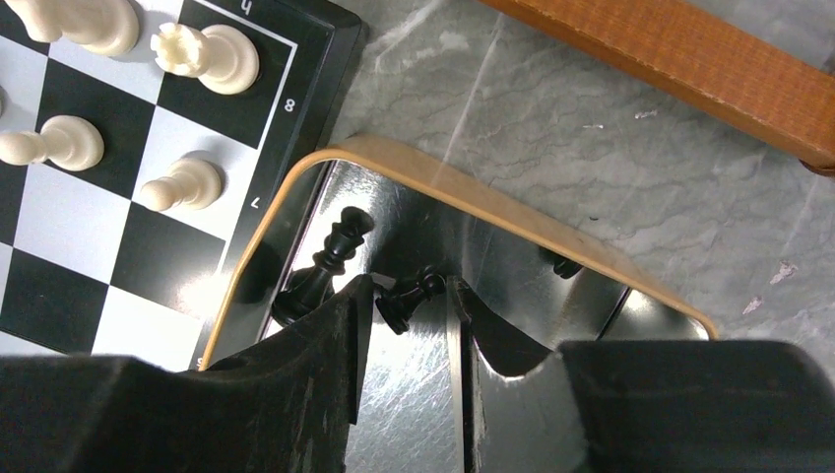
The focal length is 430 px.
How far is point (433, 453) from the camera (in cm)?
17.4
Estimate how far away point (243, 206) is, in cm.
13.3
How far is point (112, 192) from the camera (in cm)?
13.2
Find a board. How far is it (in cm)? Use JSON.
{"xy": [117, 268], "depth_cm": 14.0}
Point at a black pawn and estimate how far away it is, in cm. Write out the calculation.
Location: (398, 303)
Endpoints: (385, 320), (432, 272)
Size in the image = √((432 − 385)² + (320 − 272)²) = 67 px
True size ≈ 2.3 cm
Depth = focal length × true size / size in the image = 430 × 2.3 / 67 = 14.8 cm
